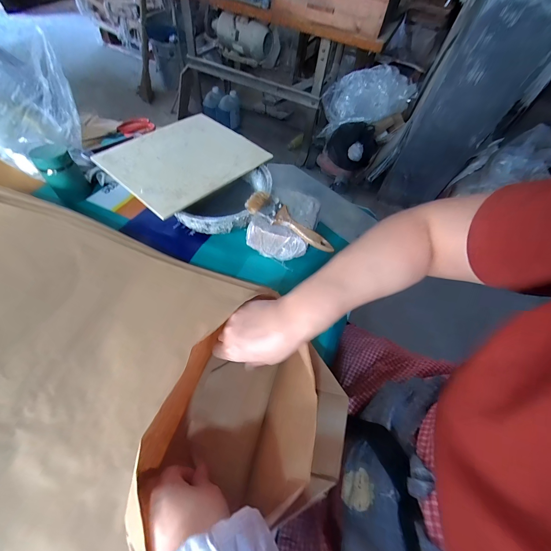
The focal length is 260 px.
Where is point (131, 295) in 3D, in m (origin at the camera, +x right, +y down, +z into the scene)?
(-0.220, 0.030, 0.403)

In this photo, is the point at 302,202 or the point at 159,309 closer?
the point at 159,309

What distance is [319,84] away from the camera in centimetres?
179.3

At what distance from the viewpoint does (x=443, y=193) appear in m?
1.389

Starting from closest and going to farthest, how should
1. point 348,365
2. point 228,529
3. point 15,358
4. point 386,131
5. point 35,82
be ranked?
point 228,529
point 15,358
point 348,365
point 35,82
point 386,131

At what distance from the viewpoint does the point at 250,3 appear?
130.0 cm

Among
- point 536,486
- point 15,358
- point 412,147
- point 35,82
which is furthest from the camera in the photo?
point 412,147

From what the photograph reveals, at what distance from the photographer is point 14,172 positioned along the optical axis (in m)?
0.600

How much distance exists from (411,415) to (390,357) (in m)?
0.170

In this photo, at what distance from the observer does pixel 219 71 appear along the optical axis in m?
1.731

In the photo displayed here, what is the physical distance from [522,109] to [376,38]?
1458mm

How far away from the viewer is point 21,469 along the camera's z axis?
28.3 cm

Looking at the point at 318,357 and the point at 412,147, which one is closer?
the point at 318,357

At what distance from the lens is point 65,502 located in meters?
0.277

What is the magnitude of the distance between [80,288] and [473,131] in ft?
4.851

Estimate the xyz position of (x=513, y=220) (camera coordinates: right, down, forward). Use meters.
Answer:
(0.204, -0.047, 0.226)

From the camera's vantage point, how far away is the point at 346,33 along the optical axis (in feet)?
4.000

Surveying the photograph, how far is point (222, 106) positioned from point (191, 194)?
1687 mm

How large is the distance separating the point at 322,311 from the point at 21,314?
39.1 centimetres

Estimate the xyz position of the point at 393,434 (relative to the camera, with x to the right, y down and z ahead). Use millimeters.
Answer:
(137, 185, 308)

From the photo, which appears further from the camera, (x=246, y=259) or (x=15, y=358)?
(x=246, y=259)

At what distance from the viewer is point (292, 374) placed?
1.083 feet

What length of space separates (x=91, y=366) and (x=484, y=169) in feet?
5.380
